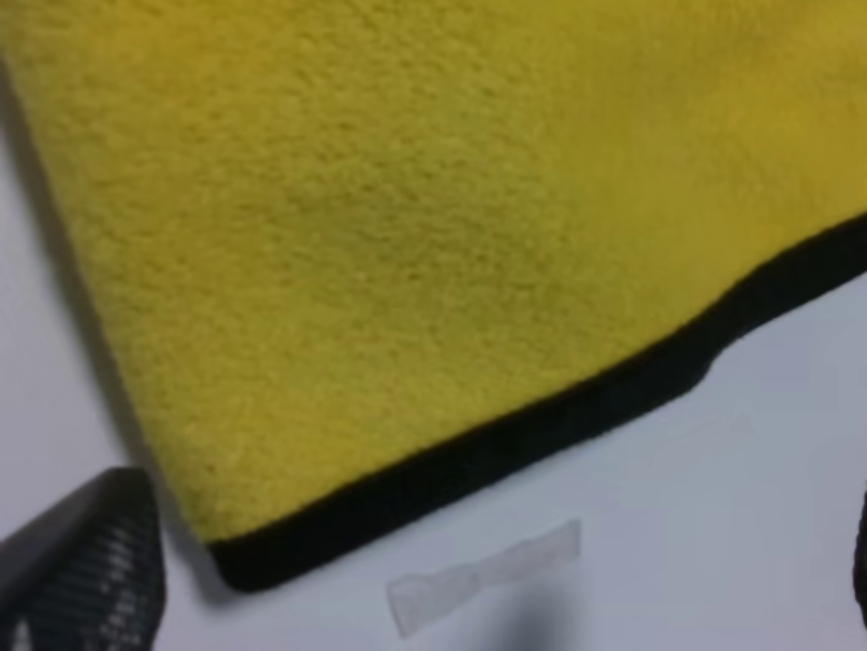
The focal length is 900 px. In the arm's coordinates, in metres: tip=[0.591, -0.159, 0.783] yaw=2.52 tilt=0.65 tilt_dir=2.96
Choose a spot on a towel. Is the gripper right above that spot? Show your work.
Towel: at (596, 399)
Where the gripper would land: (423, 480)
Error right in the picture: about 0.031 m
Error up in the picture: about 0.009 m
Picture right, in the arm's axes = (cos(yaw), sin(yaw)) = (cos(2.52), sin(2.52)) = (-0.813, 0.582)
Picture up, in the arm's axes = (-sin(yaw), cos(yaw)) = (-0.582, -0.813)
Move = error right * picture right + error up * picture up = 0.031 * (-0.813, 0.582) + 0.009 * (-0.582, -0.813) = (-0.030, 0.011) m
Goal = tip + move = (0.591, -0.159) + (-0.030, 0.011) = (0.561, -0.148) m
Distance to move = sqrt((-0.030)^2 + 0.011^2) = 0.032 m
Lined up (within 0.02 m)? 0.032 >= 0.02, so no
